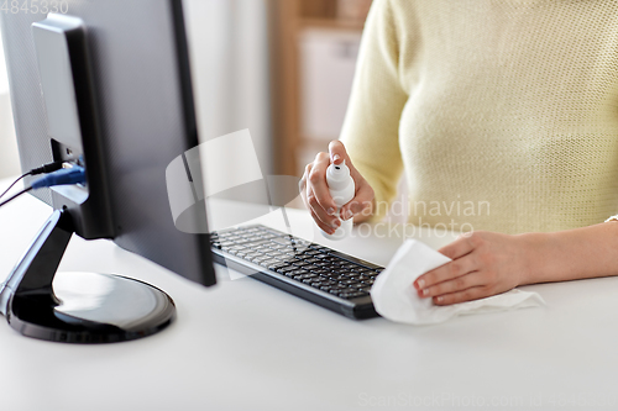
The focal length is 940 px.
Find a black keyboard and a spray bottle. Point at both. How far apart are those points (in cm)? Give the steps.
Black keyboard: pixel (299, 268), depth ≈ 127.1 cm
Spray bottle: pixel (340, 196), depth ≈ 131.7 cm
Difference in the image plane ≈ 11.3 cm
Depth difference = 131.7 - 127.1 = 4.6 cm
Straight-line distance = sqrt(difference in the image plane^2 + depth difference^2) = sqrt(11.3^2 + 4.6^2) = 12.2 cm
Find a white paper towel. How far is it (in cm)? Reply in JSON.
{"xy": [423, 310], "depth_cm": 116.0}
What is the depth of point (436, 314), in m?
1.162
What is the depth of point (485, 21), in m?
1.733
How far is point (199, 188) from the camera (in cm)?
104.6
